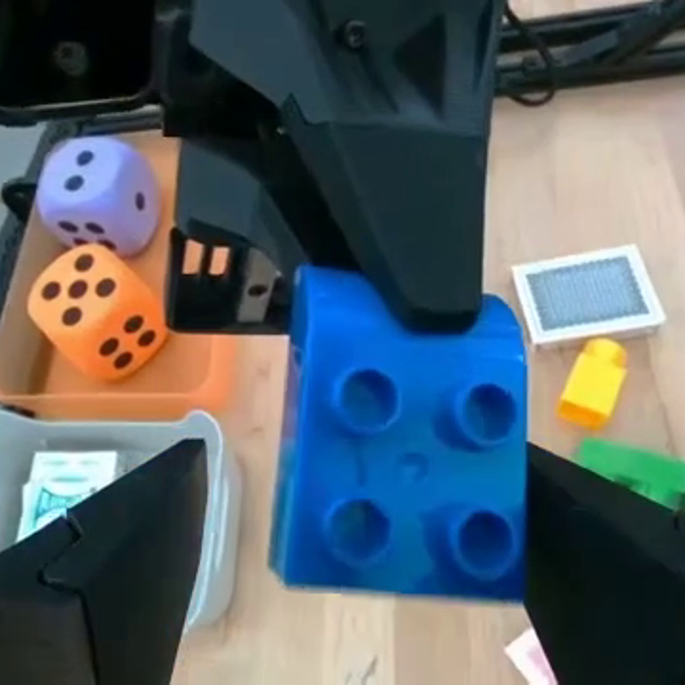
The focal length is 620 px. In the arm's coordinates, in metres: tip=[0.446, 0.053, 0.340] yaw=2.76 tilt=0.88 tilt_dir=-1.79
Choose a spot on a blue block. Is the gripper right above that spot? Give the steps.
Blue block: pixel (404, 438)
Going straight down, the gripper lands at: (341, 456)
Error right in the image ≈ 0.012 m
Error up in the image ≈ -0.007 m, ignoring height (the point only appears above the landing spot because of the viewpoint)
Image right, in the arm's axes = (cos(yaw), sin(yaw)) = (cos(2.76), sin(2.76)) = (-0.928, 0.372)
Image up, in the arm's axes = (-sin(yaw), cos(yaw)) = (-0.372, -0.928)
Move = error right * image right + error up * image up = 0.012 * (-0.928, 0.372) + (-0.007) * (-0.372, -0.928) = (-0.009, 0.011) m
Goal = tip + move = (0.446, 0.053) + (-0.009, 0.011) = (0.437, 0.064) m
Length of the move = sqrt((-0.009)^2 + 0.011^2) = 0.014 m
Lined up (within 0.02 m)? 0.014 < 0.02, so yes
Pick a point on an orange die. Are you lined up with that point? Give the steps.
Orange die: pixel (99, 313)
Going straight down, the gripper lands at: (341, 456)
Error right in the image ≈ -0.199 m
Error up in the image ≈ 0.209 m
Image right, in the arm's axes = (cos(yaw), sin(yaw)) = (cos(2.76), sin(2.76)) = (-0.928, 0.372)
Image up, in the arm's axes = (-sin(yaw), cos(yaw)) = (-0.372, -0.928)
Move = error right * image right + error up * image up = -0.199 * (-0.928, 0.372) + 0.209 * (-0.372, -0.928) = (0.107, -0.268) m
Goal = tip + move = (0.446, 0.053) + (0.107, -0.268) = (0.553, -0.215) m
Length of the move = sqrt(0.107^2 + (-0.268)^2) = 0.289 m
Lined up (within 0.02 m)? 0.289 >= 0.02, so no
